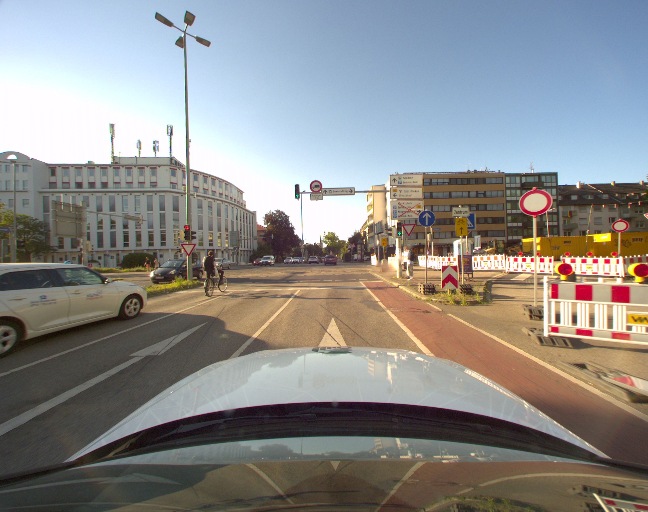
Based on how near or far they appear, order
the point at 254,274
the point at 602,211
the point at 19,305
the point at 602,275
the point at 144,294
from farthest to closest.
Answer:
the point at 602,211, the point at 254,274, the point at 602,275, the point at 144,294, the point at 19,305

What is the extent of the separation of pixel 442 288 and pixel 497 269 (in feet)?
35.6

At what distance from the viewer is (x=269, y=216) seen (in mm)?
78325

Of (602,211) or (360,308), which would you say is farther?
(602,211)

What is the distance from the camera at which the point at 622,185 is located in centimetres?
5836

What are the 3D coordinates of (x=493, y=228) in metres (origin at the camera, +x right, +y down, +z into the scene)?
(35.09, -5.42, 51.59)

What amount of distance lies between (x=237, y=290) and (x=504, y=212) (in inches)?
2323

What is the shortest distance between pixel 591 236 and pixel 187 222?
72984 mm

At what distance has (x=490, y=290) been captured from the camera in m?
9.31

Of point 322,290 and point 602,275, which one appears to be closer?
point 322,290

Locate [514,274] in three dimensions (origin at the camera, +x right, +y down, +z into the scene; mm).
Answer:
(11061, 1163, 14394)

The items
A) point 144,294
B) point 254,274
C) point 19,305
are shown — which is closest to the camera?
point 19,305

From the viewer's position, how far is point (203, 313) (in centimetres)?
670

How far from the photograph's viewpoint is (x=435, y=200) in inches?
2016

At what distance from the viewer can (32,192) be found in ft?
153

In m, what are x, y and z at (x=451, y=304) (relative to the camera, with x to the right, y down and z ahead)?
(3.69, 1.46, 7.26)

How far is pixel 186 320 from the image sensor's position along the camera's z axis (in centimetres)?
602

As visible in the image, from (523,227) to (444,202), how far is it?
17.9m

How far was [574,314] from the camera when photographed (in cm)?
571

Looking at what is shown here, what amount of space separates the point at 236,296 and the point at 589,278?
1696 cm

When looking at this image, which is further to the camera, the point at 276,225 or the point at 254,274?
the point at 276,225

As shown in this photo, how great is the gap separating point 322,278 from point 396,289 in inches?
264

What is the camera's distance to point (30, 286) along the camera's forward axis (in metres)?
4.48
